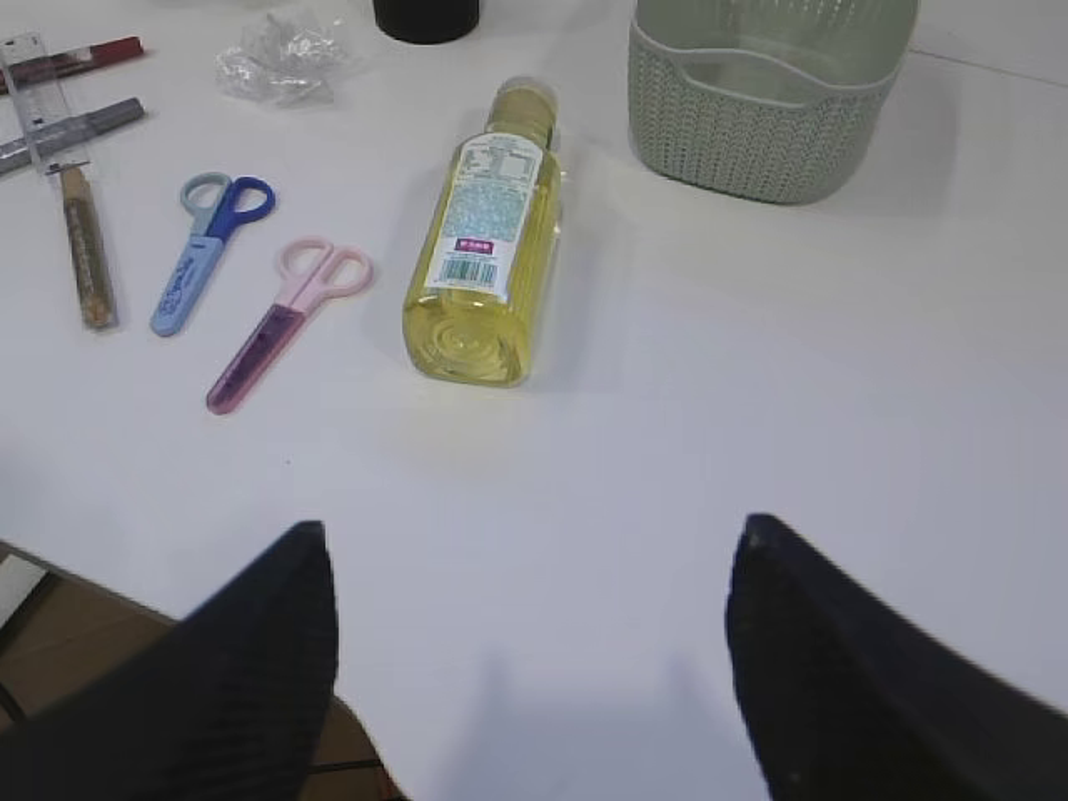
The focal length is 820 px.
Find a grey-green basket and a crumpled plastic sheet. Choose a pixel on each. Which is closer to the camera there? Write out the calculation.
Grey-green basket: at (768, 75), depth ≈ 42.9 cm
Crumpled plastic sheet: at (281, 50), depth ≈ 59.1 cm
Depths: 42.9 < 59.1
Closer: grey-green basket
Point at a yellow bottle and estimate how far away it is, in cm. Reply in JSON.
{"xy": [481, 234], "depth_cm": 39.4}
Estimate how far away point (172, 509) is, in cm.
37.0
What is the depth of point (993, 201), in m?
0.51
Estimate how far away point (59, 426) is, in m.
0.40
